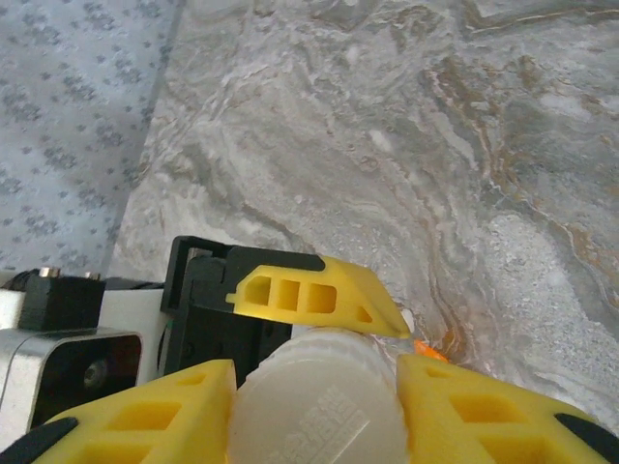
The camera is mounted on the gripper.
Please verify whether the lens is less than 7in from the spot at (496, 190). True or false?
false
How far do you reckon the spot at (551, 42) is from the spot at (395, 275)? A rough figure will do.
9in
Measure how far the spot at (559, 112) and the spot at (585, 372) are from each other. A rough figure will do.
8in
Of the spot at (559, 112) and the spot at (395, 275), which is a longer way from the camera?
the spot at (395, 275)
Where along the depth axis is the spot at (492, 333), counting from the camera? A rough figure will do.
12in
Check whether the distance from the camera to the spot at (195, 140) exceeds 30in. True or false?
false
